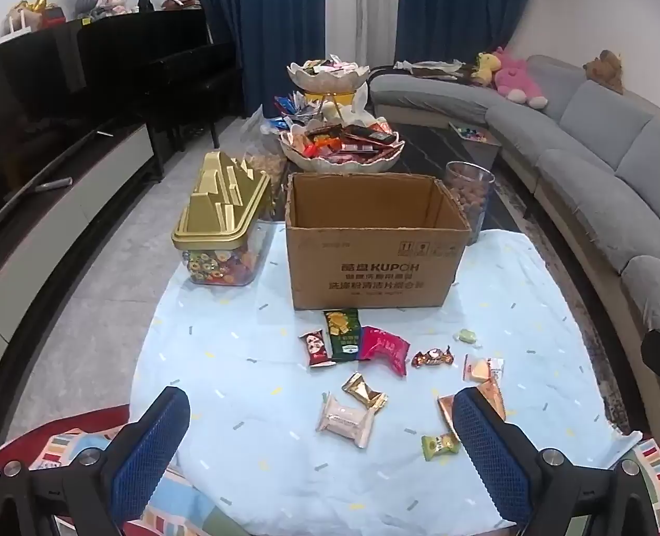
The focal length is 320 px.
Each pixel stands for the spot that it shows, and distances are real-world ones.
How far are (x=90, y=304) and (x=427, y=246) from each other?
124.7cm

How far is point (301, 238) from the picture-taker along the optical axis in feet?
1.249

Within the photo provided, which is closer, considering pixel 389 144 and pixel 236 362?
pixel 236 362

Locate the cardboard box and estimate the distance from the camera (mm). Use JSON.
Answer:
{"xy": [372, 252], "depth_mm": 398}

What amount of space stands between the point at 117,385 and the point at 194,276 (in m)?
0.610

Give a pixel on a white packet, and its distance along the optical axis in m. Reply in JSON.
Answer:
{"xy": [345, 419], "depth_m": 0.332}

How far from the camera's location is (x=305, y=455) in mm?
320

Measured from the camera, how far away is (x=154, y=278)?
111.9 centimetres

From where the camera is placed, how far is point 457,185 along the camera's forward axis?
540 mm

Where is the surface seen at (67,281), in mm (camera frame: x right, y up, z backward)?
(-1135, -28, -1049)

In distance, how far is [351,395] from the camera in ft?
1.242

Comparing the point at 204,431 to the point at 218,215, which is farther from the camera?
the point at 218,215

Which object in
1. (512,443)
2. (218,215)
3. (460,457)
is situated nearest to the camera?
(512,443)

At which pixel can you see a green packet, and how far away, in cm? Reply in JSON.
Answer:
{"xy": [342, 333], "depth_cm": 43.1}

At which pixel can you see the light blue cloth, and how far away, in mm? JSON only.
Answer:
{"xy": [230, 319], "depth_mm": 462}

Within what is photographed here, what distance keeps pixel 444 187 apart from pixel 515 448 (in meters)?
0.452

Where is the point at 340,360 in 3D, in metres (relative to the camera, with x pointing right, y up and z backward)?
(0.015, -0.121, -0.408)

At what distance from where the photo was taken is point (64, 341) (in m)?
0.877

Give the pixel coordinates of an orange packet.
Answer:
(491, 398)

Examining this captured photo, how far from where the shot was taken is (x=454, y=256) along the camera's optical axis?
406 millimetres

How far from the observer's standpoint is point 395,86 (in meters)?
1.783

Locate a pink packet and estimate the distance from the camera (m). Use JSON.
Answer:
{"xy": [385, 350], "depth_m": 0.394}

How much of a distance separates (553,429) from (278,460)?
371 mm
